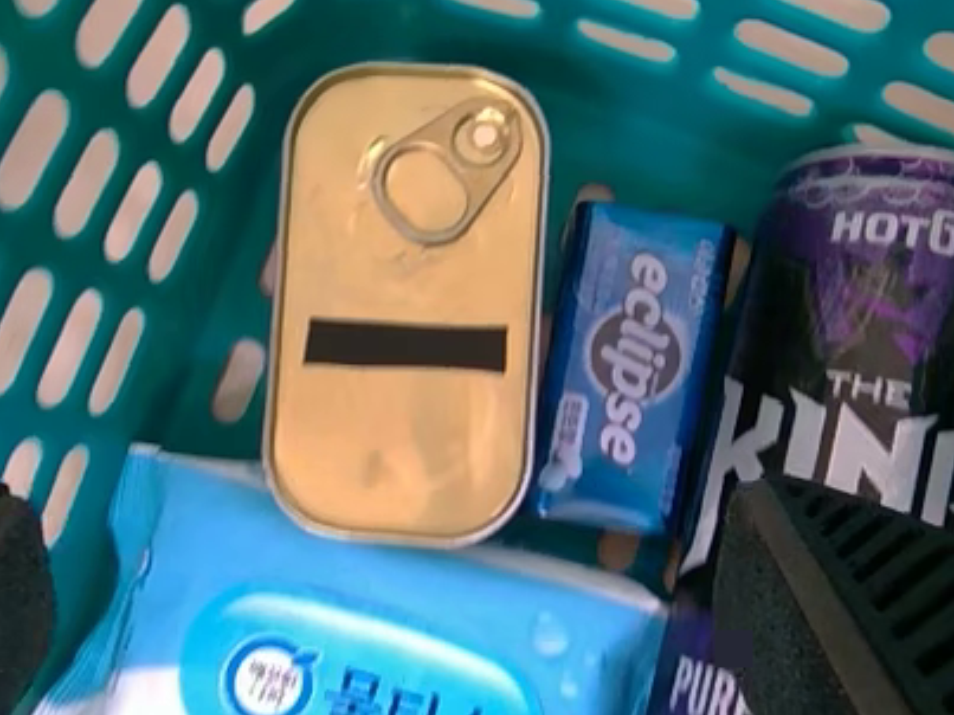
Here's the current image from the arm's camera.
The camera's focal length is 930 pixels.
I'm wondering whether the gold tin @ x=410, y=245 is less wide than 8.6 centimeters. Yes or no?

Yes

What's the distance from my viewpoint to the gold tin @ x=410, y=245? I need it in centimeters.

19.8 centimeters

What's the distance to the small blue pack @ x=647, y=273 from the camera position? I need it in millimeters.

222 millimeters

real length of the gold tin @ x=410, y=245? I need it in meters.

0.101 meters

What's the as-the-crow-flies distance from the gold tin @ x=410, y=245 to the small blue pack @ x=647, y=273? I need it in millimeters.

61 millimeters

